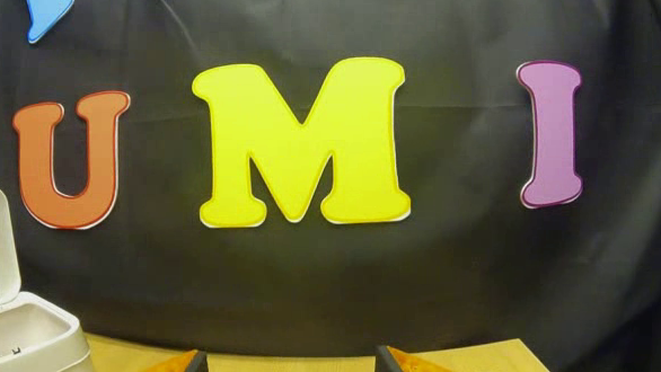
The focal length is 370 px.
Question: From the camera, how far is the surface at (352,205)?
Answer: 668 mm.

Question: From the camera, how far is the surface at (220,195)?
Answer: 651 mm.

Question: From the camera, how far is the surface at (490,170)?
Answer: 667 mm.

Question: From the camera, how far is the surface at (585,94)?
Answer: 652 mm.

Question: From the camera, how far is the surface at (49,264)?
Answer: 663 mm.

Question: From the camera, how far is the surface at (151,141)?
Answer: 648 mm.

